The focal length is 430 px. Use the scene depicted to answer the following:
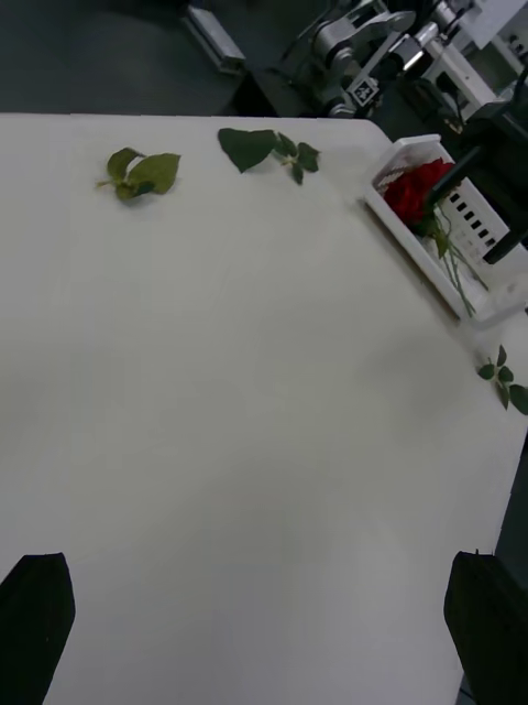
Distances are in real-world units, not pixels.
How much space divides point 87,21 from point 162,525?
248.0 cm

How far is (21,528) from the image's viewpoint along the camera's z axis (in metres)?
0.28

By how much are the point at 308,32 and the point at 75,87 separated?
8.492 feet

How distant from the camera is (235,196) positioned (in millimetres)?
594

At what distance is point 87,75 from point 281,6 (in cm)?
269.9

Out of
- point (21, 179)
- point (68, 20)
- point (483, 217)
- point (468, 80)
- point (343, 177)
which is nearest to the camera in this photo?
point (21, 179)

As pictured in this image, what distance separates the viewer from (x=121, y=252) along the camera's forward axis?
434mm

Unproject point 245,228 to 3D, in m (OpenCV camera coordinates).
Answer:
(-0.021, -0.165, 0.573)

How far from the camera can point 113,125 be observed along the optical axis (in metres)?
0.52

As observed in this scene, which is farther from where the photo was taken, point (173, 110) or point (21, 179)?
point (173, 110)

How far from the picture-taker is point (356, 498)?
0.46 meters

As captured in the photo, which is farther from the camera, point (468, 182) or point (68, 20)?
point (68, 20)

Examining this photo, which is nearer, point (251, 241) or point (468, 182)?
point (251, 241)

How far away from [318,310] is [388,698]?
415 millimetres

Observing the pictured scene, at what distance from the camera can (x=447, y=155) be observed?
915 millimetres

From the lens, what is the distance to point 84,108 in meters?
1.72

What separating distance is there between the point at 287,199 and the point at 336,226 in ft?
0.33

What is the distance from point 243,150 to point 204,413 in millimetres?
431

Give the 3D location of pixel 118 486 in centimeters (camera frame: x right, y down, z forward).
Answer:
(-10.9, 10.1, 32.6)

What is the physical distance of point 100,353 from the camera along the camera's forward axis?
1.214 feet

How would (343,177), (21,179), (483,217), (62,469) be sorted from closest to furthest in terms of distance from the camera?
(62,469) → (21,179) → (343,177) → (483,217)

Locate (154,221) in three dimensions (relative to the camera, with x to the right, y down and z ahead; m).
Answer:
(-0.120, -0.147, 0.482)

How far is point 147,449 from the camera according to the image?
35.3cm
